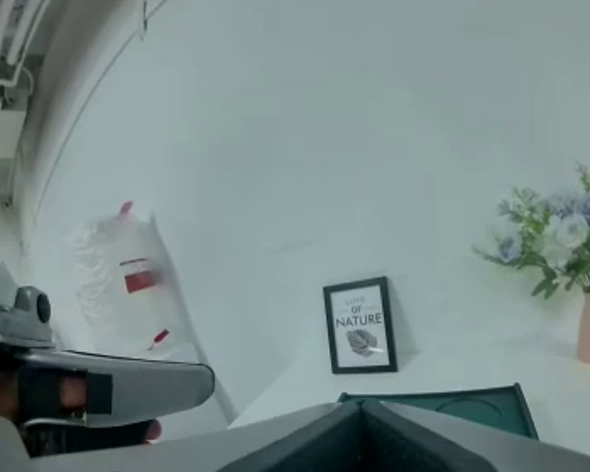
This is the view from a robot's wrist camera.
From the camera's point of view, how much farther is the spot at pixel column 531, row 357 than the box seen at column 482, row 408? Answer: That's about 10.7 centimetres.
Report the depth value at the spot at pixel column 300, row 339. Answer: 63.8 centimetres from the camera.
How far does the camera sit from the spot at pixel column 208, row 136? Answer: Roughly 74.2 centimetres from the viewpoint.
